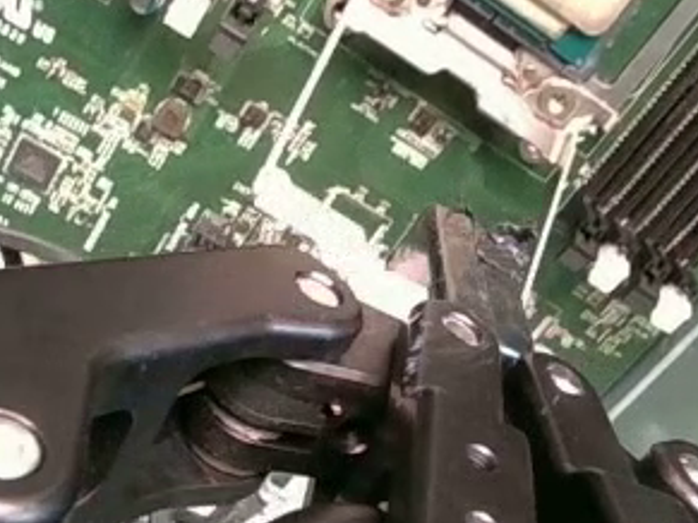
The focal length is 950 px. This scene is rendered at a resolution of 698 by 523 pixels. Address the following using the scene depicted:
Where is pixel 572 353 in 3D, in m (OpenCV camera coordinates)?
(0.062, 0.026, 0.259)

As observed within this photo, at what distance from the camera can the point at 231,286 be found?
4.16 inches

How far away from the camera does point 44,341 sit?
0.270 ft

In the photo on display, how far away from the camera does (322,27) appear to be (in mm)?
222

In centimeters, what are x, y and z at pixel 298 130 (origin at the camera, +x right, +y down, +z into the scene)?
(-1.2, -3.1, 23.4)

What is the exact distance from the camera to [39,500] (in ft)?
0.22

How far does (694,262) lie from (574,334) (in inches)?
1.48

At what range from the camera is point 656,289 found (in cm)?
23.1

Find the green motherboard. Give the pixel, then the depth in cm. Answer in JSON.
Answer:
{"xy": [56, 41], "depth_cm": 22.7}

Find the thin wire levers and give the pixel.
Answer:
(317, 75)

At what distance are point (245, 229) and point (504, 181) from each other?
67mm

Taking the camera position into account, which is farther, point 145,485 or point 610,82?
point 610,82

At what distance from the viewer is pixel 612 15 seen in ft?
0.68

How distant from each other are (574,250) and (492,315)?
0.311ft

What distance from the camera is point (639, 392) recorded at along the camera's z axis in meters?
0.26

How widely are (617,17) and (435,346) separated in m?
0.12

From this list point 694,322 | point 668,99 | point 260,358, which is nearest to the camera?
point 260,358

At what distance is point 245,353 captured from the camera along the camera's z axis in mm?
101

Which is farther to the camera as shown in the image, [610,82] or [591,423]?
[610,82]
